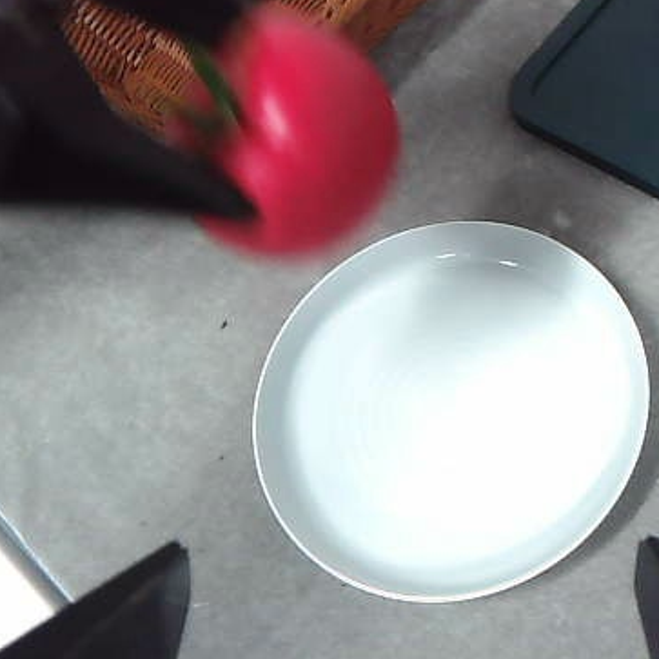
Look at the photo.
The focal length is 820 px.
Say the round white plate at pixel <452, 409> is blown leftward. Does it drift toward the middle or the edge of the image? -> the middle
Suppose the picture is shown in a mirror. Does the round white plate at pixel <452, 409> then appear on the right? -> no
